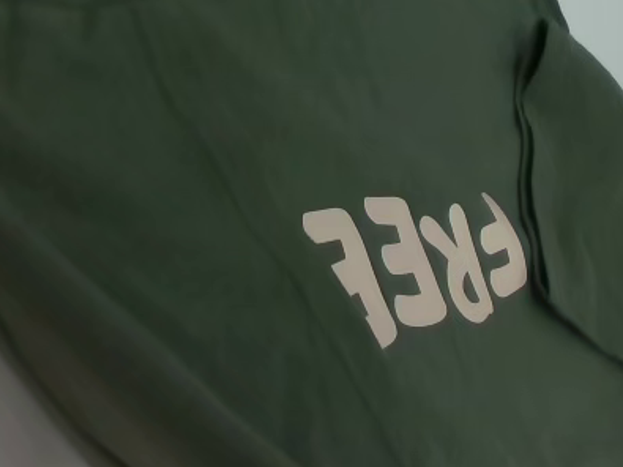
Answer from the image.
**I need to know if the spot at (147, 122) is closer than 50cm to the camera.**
yes

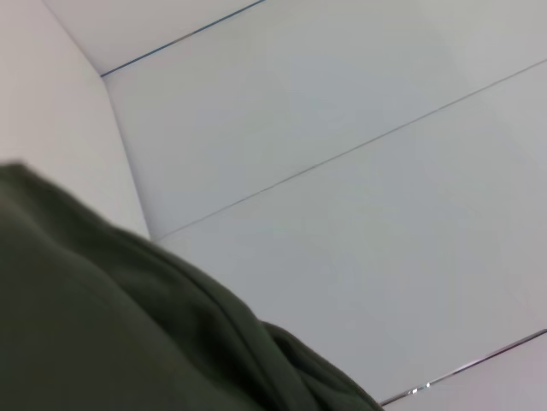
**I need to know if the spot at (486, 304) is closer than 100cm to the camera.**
yes

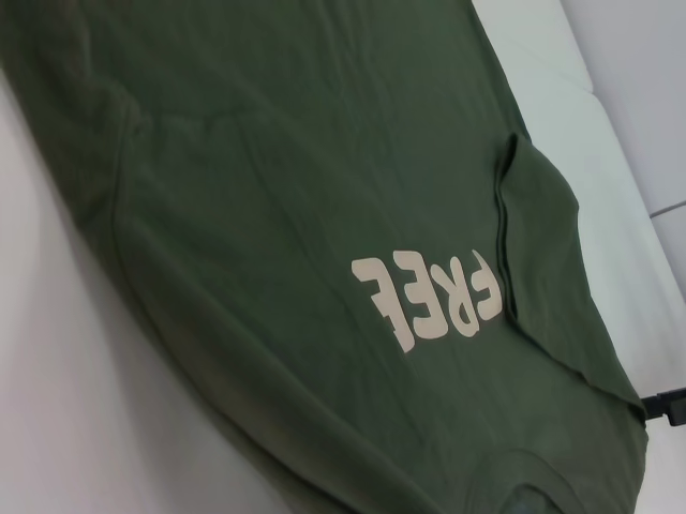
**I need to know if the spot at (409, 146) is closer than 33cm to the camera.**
no

